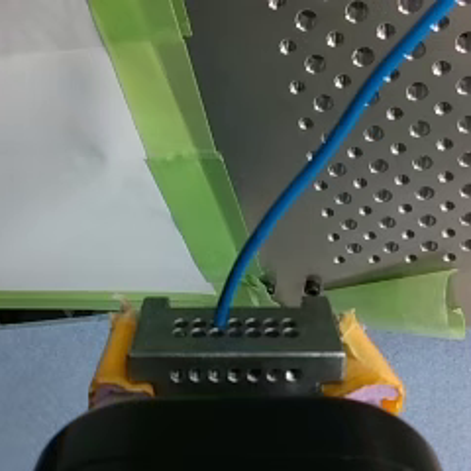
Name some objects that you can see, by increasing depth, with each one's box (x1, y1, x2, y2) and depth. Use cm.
1. green tape: [90, 0, 216, 159], 27.1 cm
2. green tape: [147, 157, 247, 288], 35.0 cm
3. green tape: [326, 271, 465, 340], 35.2 cm

